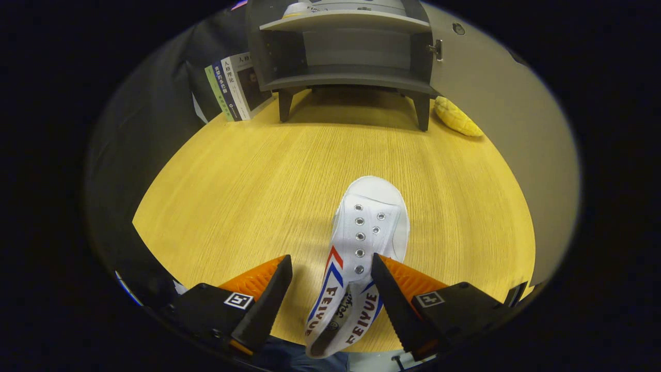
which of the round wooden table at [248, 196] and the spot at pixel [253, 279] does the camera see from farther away The round wooden table at [248, 196].
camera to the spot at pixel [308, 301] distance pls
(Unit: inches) ~5.9 inches.
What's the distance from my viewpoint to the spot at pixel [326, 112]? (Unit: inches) ~13.5 inches.
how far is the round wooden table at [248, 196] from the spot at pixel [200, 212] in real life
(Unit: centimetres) ~10.8 centimetres.
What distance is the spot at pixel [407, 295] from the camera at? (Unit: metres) ~0.075 metres.
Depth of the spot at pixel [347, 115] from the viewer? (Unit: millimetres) ~329 millimetres.
